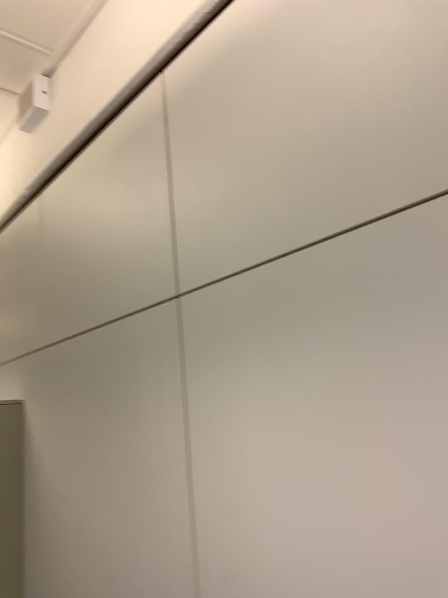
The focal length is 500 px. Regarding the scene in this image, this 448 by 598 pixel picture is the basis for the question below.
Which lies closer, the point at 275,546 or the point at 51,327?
the point at 275,546

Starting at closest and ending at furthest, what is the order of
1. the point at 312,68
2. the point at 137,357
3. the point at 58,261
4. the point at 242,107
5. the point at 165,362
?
the point at 312,68, the point at 242,107, the point at 165,362, the point at 137,357, the point at 58,261

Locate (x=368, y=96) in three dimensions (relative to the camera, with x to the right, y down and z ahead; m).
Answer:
(0.33, -0.45, 1.14)

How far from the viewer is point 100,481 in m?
1.95

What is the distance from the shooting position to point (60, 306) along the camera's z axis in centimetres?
240

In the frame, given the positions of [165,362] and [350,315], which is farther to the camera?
[165,362]

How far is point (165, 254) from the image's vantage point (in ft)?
5.69

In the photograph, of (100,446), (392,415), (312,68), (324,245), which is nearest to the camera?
(392,415)

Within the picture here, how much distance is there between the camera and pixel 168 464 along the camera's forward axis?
1615 millimetres

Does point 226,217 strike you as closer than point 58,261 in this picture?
Yes

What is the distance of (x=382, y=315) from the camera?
1.05 m

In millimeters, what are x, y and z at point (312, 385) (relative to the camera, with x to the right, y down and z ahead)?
(211, 218, 1173)

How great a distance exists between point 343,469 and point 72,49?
2.32 meters

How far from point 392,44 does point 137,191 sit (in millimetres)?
1095

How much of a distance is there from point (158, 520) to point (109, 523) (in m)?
0.34

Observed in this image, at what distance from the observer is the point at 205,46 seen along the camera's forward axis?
167 centimetres

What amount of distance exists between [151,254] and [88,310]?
532mm

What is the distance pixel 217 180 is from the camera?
1.55m

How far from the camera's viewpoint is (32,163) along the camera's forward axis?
2934 millimetres

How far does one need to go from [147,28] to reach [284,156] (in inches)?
40.0

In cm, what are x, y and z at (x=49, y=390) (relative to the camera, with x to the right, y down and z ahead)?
(-84, 47, 242)

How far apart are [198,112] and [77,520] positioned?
1.68m

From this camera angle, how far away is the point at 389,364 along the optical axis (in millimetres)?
1032
